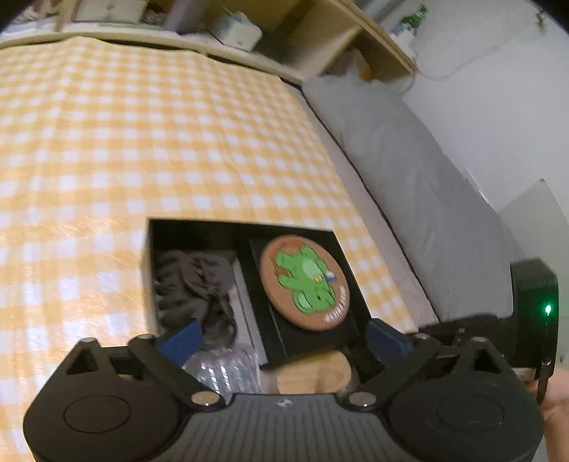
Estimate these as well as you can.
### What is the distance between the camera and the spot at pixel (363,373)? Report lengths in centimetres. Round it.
25 cm

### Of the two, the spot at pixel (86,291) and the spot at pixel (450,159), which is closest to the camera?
The spot at pixel (86,291)

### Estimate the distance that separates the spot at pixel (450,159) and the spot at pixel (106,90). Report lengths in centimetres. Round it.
93 cm

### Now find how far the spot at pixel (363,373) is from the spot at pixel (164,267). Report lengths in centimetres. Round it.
22 cm

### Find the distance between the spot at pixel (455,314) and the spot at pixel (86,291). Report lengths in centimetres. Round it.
58 cm

